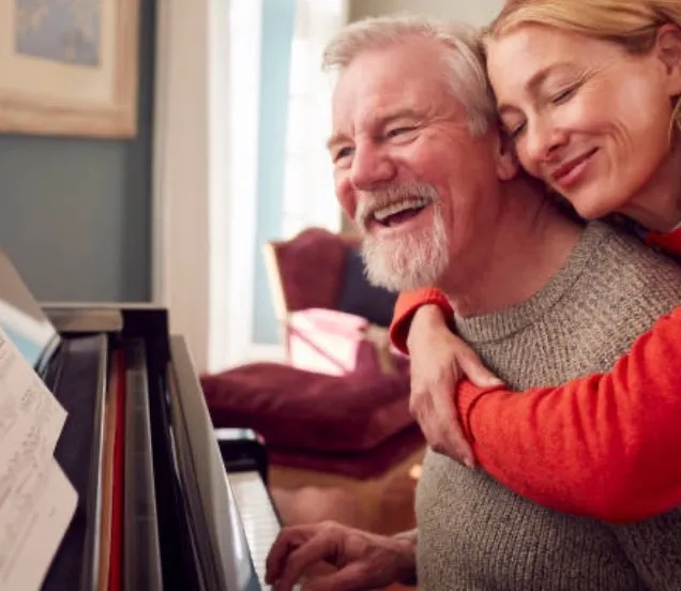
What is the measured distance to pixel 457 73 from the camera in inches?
42.1

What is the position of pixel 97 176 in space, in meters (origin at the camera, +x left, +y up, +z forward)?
(0.89, 0.44, 3.23)

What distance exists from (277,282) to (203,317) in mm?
341

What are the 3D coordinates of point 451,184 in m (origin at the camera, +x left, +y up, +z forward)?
(-0.13, 0.13, 1.06)

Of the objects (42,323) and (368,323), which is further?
(368,323)

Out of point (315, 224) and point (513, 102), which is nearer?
point (513, 102)

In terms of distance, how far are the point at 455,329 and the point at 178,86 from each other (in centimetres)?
245

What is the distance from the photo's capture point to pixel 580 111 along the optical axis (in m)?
0.92

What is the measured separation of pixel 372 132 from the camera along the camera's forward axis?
1076mm

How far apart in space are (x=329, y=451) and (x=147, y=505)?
5.85 feet

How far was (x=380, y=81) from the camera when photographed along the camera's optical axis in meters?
1.07

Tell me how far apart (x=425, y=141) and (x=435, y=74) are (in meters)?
0.09

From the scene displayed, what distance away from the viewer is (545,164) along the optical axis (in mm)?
975

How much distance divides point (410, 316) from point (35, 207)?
2.09m

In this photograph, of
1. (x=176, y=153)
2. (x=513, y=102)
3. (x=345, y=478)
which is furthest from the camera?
(x=176, y=153)

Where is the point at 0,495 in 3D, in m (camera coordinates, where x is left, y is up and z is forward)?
(0.24, -0.14, 0.62)

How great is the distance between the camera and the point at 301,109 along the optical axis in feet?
14.3

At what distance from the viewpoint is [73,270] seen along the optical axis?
3191 millimetres

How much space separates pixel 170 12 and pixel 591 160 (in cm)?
270

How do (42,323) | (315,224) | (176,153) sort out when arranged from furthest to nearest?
(315,224)
(176,153)
(42,323)

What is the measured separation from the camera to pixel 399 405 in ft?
9.00

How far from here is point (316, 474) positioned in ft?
8.63

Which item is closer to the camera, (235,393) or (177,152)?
(235,393)
